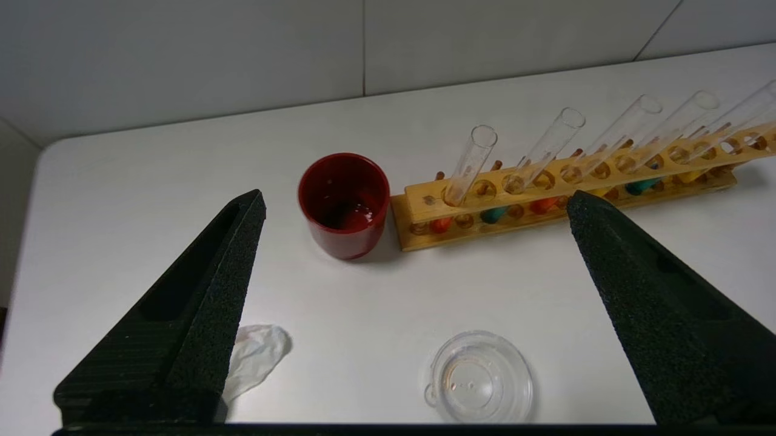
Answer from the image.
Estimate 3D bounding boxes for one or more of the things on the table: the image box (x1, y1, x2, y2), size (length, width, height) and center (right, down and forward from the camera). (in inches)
red cup: [298, 153, 390, 260]; [3.3, 3.3, 3.7]; [-1.6, -0.2, 15.7] in

